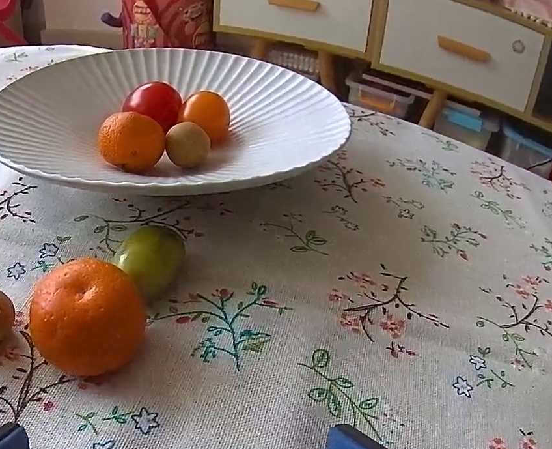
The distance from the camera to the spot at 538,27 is 35.2 inches.
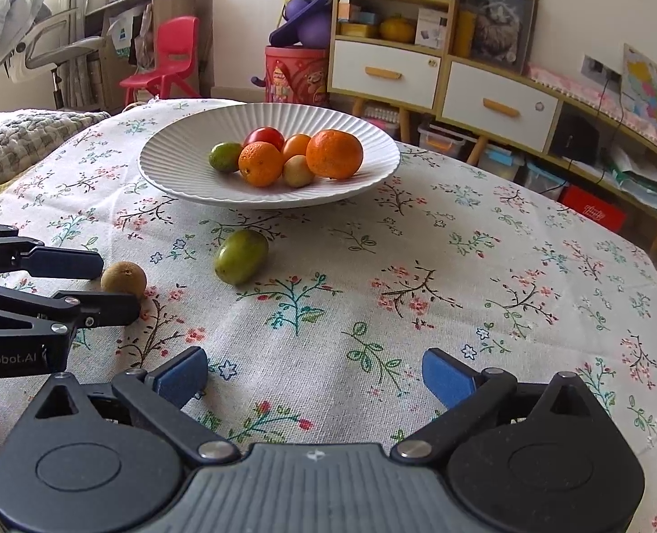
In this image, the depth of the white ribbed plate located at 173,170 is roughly 9.0 inches.
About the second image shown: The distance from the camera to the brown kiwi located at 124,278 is 6.2 inches.
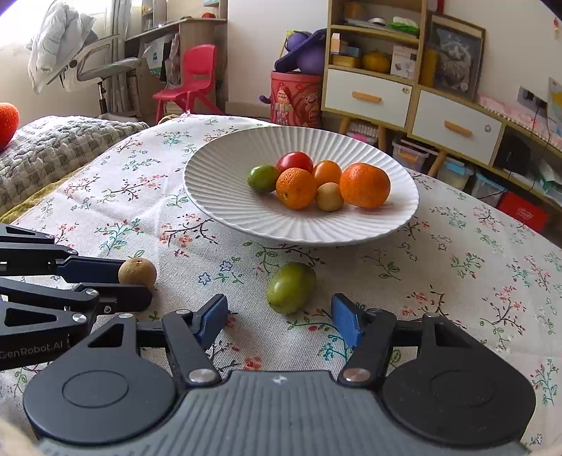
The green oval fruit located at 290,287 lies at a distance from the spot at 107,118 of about 72.5 inches.
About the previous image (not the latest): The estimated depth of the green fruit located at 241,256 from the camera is 7.0 inches.
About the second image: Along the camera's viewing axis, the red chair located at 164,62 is 46.4 inches out.
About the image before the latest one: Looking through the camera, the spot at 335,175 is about 9.3 inches away.
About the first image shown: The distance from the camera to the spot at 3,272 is 7.5 inches.
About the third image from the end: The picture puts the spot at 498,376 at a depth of 7.4 inches.
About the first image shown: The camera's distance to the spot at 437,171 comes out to 13.5 inches.
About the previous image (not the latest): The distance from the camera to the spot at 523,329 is 7.2 inches.
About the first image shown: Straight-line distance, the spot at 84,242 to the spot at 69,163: 2.2 inches.
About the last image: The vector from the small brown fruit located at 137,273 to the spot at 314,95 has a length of 45.8 inches.
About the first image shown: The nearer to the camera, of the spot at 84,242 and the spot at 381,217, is the spot at 84,242.
